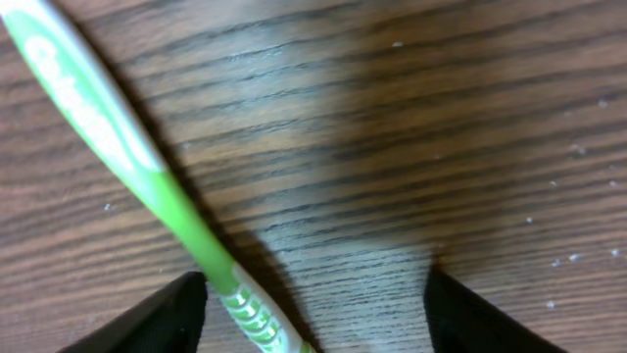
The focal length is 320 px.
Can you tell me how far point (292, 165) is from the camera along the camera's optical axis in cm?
8.3

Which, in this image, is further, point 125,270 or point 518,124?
point 125,270

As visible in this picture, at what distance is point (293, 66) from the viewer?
0.07 m

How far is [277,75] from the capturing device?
7.4 cm

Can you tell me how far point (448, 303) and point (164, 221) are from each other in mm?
75

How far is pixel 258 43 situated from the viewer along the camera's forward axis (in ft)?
0.23

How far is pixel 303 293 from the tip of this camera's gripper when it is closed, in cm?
0.7

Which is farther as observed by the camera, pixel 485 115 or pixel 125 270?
pixel 125 270

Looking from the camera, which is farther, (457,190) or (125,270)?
(125,270)

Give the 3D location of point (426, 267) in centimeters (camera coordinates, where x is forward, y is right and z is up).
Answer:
(9.3, 3.4, -2.7)

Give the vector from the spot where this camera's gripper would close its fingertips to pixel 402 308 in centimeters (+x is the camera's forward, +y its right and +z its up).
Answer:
(0.5, 2.9, -0.7)

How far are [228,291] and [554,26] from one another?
99 mm

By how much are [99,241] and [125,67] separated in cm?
5.6

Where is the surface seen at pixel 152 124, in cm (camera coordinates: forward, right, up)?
(8.1, -4.0, 1.3)

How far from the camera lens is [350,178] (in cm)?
8.3

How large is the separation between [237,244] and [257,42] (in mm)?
56

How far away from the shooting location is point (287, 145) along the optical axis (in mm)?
80

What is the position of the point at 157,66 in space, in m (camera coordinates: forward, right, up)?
(0.075, -0.036, 0.026)

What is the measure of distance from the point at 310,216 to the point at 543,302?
76mm

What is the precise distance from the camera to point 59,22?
0.07m

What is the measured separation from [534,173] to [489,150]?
1.3 centimetres

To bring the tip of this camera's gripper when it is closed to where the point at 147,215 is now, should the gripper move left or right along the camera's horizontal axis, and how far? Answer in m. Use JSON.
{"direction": "left", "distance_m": 0.048}

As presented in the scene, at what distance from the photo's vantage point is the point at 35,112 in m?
0.08

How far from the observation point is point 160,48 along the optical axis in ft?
0.24
